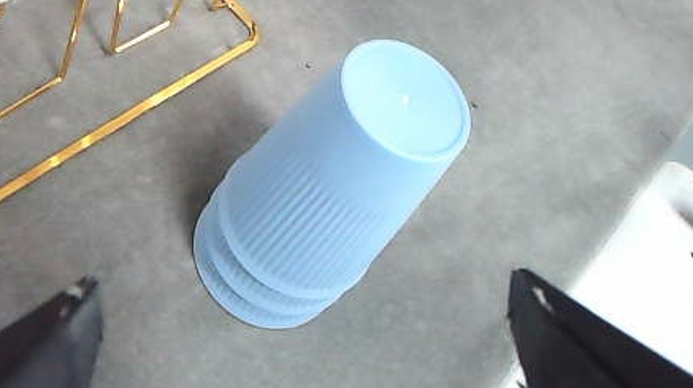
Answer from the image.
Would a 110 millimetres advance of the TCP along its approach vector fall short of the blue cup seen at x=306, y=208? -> yep
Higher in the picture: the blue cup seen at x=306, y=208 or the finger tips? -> the blue cup seen at x=306, y=208
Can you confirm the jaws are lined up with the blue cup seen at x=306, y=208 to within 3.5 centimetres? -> nope
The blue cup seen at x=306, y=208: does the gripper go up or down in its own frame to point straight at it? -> down
